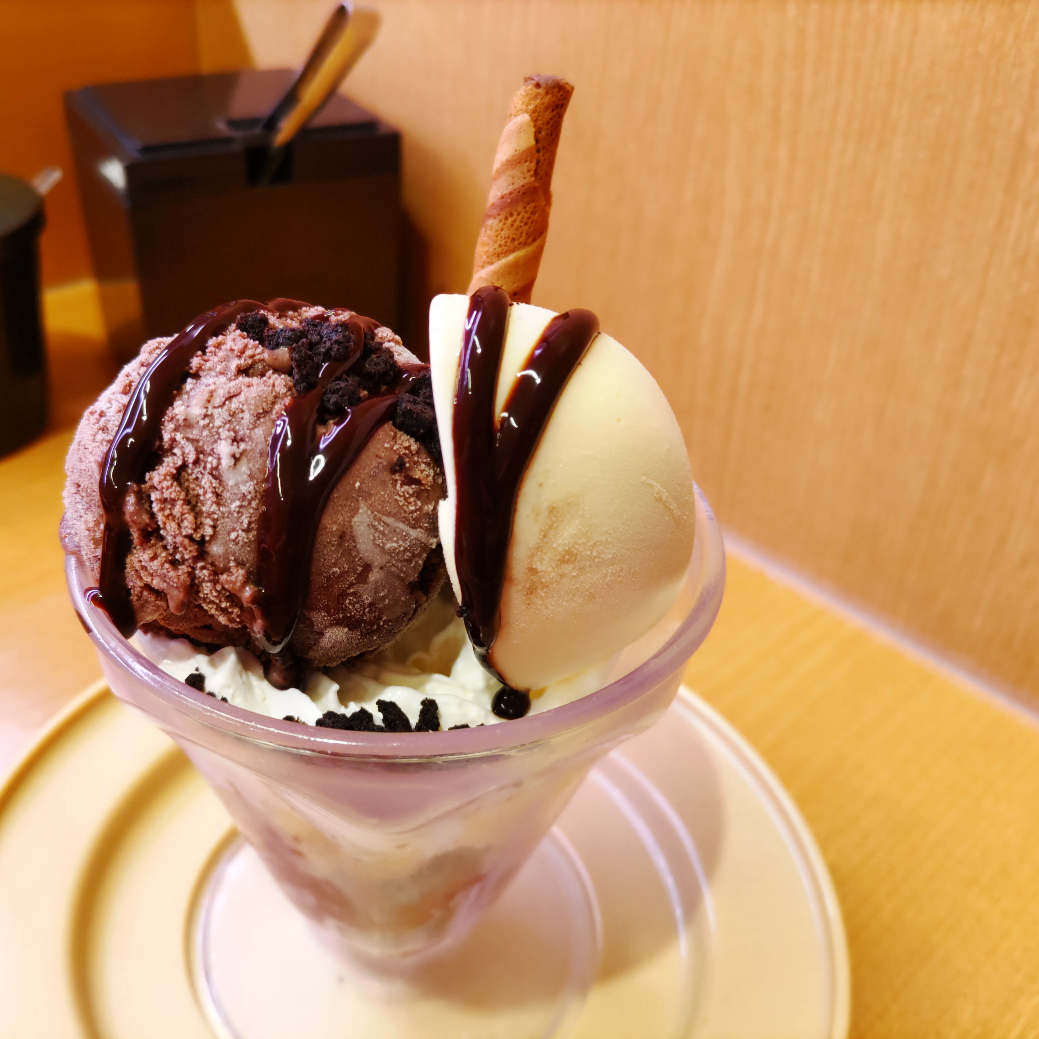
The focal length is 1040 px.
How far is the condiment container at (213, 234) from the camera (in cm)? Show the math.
Edge pixels: (84, 216), (401, 216)
Actual span ≈ 10.7 cm
Span in pixels = 401 − 84 = 317 px
Depth = focal length × actual span ÷ span in pixels = 1040 × 10.7 ÷ 317 = 35.1 cm
